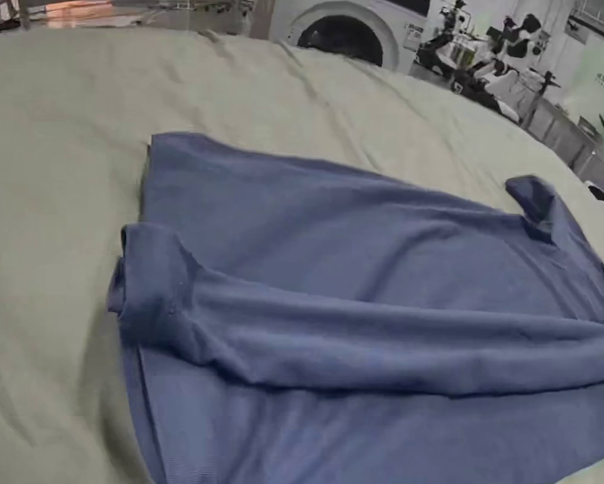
The depth of point [88, 398] is 128 millimetres.
The distance between the lens and point [388, 133] is 482 millimetres.
The estimated depth of point [125, 475] from the camera is 113 millimetres.
Between point [179, 38] and point [86, 156], the lens is nearest to point [86, 156].
When point [272, 42] and point [46, 211] are compared by distance to the camera, the closer is point [46, 211].
